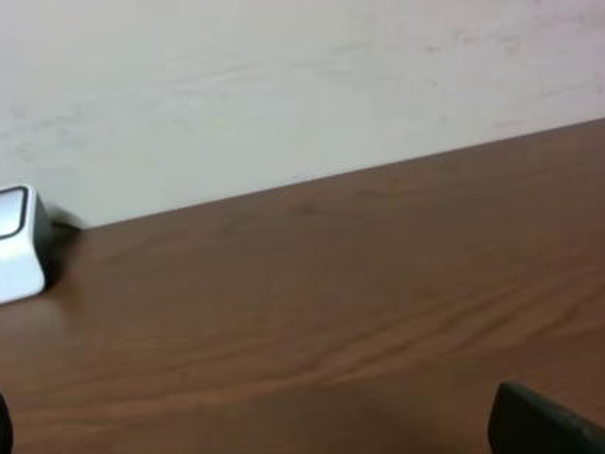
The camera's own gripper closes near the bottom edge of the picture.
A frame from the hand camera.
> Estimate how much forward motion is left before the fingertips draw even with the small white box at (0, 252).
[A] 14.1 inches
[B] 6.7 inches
[A] 14.1 inches
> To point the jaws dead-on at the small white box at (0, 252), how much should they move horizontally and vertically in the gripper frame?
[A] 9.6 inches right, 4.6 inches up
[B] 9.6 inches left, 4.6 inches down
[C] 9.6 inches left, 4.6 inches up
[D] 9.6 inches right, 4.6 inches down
[B] 9.6 inches left, 4.6 inches down
